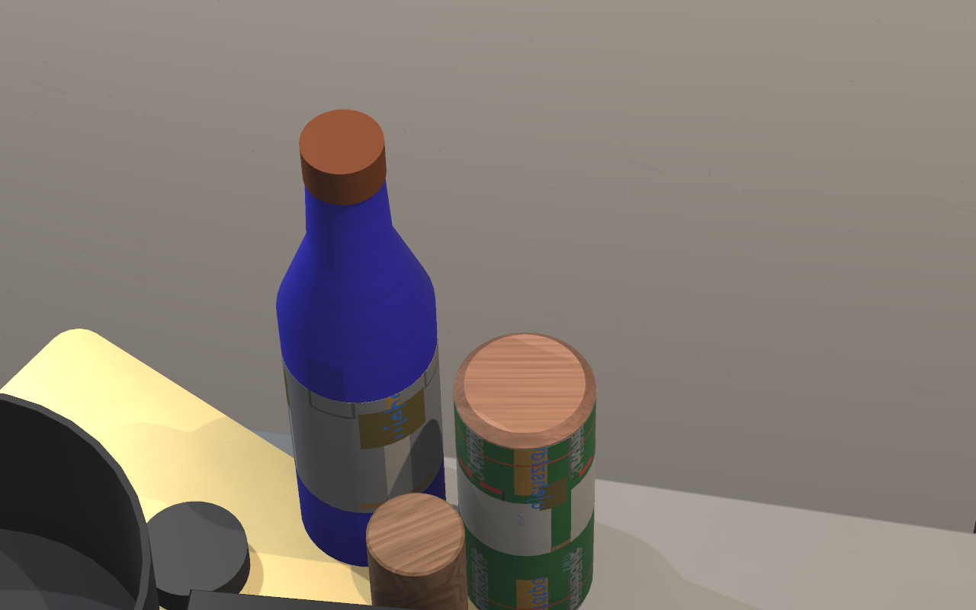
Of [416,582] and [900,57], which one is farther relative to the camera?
[900,57]

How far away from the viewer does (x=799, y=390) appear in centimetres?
171.0

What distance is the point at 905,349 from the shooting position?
1662 mm

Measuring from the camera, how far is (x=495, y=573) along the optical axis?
1168 millimetres

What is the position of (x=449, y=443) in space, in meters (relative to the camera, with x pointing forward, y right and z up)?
(1.819, -0.023, -0.084)

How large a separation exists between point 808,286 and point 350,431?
1.786 ft

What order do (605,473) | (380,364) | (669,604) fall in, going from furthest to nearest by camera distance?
(605,473) → (669,604) → (380,364)

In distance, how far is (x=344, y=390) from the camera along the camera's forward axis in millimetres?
1121

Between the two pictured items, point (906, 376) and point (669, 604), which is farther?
point (906, 376)

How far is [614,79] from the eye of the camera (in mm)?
1529

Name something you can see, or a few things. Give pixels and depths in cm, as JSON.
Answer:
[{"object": "bottle", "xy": [357, 344], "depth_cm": 110.3}]

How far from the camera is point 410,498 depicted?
1131 millimetres

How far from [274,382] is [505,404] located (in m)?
0.713

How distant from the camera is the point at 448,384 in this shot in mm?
1770

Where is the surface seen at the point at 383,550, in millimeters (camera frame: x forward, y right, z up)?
(1118, -39, -91)

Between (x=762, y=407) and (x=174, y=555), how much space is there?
59.8 centimetres

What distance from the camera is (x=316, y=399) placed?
1132 mm

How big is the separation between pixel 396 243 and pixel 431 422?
0.096 m
